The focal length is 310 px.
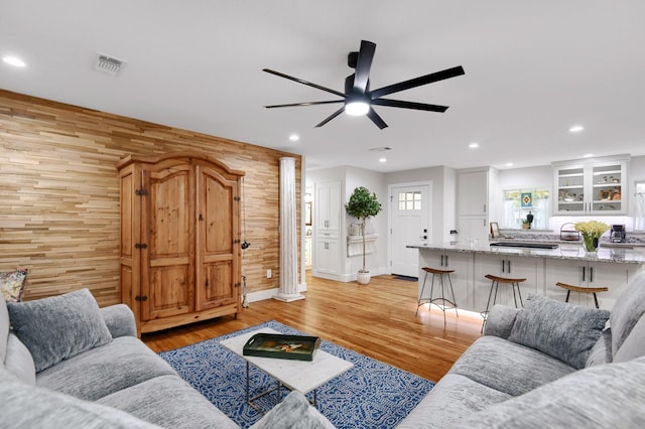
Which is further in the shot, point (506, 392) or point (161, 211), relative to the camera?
point (161, 211)

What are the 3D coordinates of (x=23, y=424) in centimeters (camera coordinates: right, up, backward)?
(-41, -29, -43)

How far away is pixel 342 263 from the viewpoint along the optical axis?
657 cm

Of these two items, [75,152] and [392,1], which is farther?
[75,152]

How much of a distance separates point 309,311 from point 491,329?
8.74 ft

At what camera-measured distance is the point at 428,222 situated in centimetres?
687

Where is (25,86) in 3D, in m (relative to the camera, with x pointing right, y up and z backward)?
(-2.75, 1.19, -2.85)

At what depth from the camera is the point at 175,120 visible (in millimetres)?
3791

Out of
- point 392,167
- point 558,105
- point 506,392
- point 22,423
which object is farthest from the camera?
point 392,167

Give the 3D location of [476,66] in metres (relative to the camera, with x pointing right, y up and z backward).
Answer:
(1.22, 1.18, -2.44)

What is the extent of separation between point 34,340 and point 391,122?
148 inches

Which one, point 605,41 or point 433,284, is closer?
point 605,41

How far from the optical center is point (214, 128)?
162 inches

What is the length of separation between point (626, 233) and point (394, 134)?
16.6 feet

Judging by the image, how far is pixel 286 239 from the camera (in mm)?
5156

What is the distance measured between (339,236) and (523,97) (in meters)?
4.28

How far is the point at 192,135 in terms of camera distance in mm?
4273

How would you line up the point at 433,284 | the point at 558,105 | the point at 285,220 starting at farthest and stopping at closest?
the point at 285,220 → the point at 433,284 → the point at 558,105

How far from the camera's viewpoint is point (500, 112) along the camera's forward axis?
3420mm

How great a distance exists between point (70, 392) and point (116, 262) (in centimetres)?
231

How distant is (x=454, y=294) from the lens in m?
4.12

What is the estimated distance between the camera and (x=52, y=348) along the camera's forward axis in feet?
6.04

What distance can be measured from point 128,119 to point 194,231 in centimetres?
157
